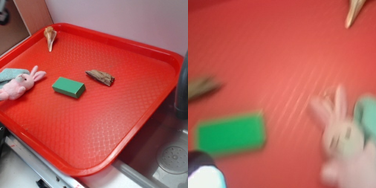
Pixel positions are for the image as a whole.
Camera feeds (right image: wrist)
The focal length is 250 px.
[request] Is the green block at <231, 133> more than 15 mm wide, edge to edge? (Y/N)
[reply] Y
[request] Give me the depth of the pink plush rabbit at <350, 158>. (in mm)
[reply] around 212 mm
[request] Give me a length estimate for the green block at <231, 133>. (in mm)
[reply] around 69 mm
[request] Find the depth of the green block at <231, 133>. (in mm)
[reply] around 228 mm
